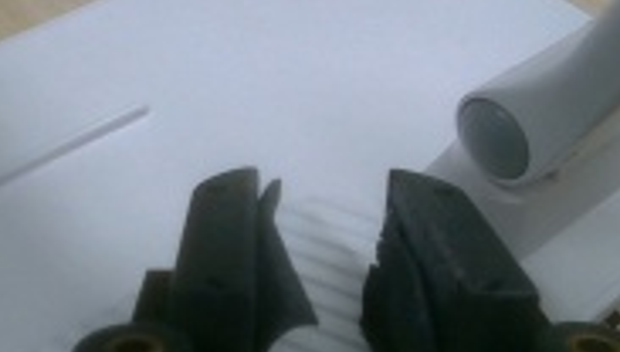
[request] distance from camera to point (387, 103)? Reply in plain English.
[reply] 14.9cm or so.
[request] Give the depth of point (296, 157) relative to the camera. Reply in plain English.
[reply] Around 14.0cm.
[request] Is point (42, 296) at less than 5cm from the camera?
[reply] Nope.
[request] Say which is nearer to the lens: point (448, 214) or point (320, 79). Reply in plain English.
[reply] Point (448, 214) is in front.
